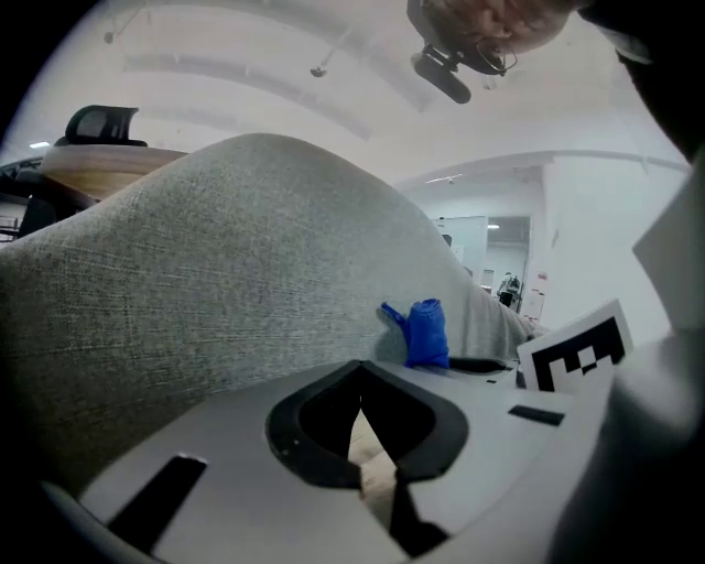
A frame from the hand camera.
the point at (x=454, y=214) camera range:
3.38 m.
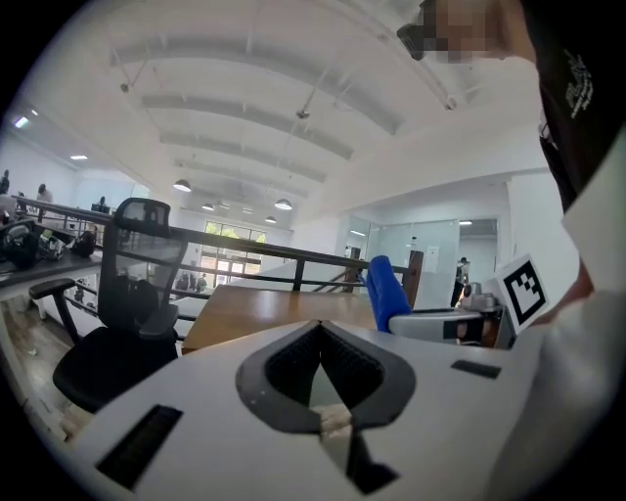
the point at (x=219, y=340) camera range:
0.32 m.
